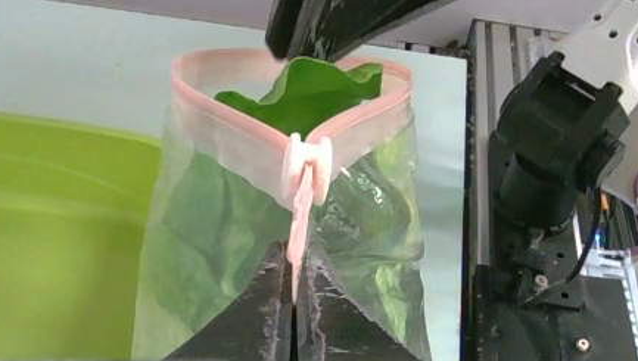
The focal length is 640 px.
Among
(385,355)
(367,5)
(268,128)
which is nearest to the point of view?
(385,355)

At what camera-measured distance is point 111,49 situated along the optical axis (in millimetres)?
711

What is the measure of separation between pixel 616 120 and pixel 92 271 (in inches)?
16.05

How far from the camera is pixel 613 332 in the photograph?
483mm

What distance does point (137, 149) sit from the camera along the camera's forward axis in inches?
19.57

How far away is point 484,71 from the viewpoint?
2.364 ft

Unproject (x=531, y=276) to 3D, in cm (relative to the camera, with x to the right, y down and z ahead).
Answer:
(16.8, 7.6, 50.6)

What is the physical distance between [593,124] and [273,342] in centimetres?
41.0

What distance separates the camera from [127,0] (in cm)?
84.0

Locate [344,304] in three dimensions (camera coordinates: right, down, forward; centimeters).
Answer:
(0.4, 2.0, 10.5)

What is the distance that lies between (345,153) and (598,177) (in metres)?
0.366

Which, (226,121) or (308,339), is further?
(226,121)

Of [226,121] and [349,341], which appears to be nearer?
[349,341]

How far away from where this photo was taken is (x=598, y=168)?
0.461 meters

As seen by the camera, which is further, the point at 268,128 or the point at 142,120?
the point at 142,120

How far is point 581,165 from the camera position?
46.4cm

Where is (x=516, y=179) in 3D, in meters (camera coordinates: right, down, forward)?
(0.158, -0.001, 0.513)

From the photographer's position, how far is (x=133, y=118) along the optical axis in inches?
24.83

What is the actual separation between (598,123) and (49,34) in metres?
0.593

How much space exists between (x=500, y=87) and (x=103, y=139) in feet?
1.402

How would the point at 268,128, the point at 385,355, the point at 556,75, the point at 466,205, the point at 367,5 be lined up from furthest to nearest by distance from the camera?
the point at 466,205 > the point at 556,75 > the point at 367,5 > the point at 268,128 > the point at 385,355

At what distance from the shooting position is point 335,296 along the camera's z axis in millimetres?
108

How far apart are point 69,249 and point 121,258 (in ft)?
0.145
